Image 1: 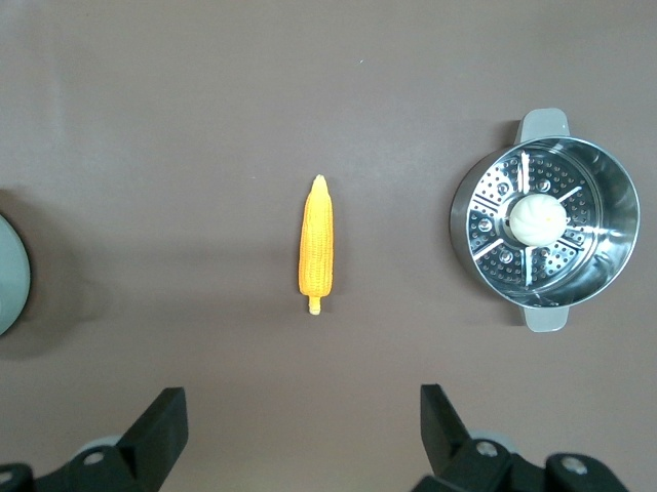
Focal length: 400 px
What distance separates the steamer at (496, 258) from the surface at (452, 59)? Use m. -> Looks like 0.30 m.
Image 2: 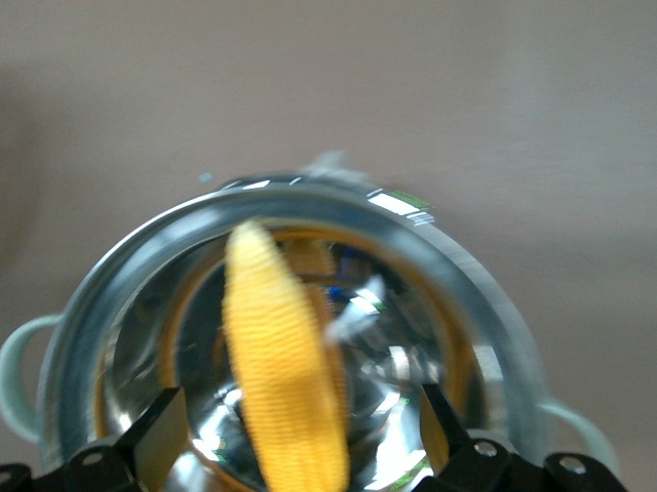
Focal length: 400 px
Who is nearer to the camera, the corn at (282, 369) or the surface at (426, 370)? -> The corn at (282, 369) is nearer the lens.
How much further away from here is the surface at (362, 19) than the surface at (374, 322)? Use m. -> I'd say 0.05 m.
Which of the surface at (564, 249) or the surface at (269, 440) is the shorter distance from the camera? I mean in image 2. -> It looks like the surface at (269, 440) is nearer.
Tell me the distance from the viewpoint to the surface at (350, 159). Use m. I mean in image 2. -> Looks like 0.29 m.
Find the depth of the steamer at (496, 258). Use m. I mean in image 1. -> Roughly 0.61 m.
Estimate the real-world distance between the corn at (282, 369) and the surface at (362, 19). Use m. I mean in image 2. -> Looks like 0.25 m.
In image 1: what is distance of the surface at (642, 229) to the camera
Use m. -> The surface at (642, 229) sits about 0.61 m away.
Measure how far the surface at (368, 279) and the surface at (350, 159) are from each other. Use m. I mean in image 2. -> 0.10 m or so.
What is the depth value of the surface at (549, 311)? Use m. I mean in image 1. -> It's about 0.56 m away.
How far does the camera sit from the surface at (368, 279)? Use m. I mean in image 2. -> About 0.24 m.
